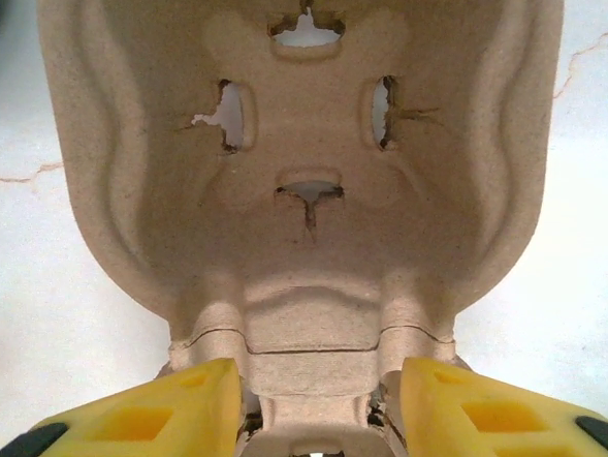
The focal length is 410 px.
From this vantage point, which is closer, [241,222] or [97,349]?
[241,222]

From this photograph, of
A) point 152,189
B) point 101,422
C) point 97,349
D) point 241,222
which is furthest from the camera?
point 97,349

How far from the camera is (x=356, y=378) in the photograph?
107 mm

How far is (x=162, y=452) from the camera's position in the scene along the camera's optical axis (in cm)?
5.7

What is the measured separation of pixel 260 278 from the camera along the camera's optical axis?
0.100m

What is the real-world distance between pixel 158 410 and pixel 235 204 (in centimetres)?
6.9

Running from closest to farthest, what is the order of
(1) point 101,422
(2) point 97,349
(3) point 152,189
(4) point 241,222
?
(1) point 101,422 → (3) point 152,189 → (4) point 241,222 → (2) point 97,349

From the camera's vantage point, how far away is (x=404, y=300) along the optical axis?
0.103m

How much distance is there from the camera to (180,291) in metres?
0.101

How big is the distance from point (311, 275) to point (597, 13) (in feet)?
0.418

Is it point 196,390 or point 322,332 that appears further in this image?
point 322,332

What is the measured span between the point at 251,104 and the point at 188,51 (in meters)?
0.025

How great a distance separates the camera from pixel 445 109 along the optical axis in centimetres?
9.9

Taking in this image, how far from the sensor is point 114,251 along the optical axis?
3.74 inches

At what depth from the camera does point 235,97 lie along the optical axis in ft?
0.426

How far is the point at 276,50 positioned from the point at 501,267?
87 millimetres

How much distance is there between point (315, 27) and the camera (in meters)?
0.123

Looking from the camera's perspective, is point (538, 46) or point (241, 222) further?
point (241, 222)

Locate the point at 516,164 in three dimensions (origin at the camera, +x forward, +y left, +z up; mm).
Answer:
(89, -47, 14)

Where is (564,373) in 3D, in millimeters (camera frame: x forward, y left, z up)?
(167, -109, -61)

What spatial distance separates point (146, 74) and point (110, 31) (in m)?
0.011

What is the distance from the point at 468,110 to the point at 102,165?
0.083 m

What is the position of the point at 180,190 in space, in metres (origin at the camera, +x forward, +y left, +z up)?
(0.108, 0.033, 0.010)
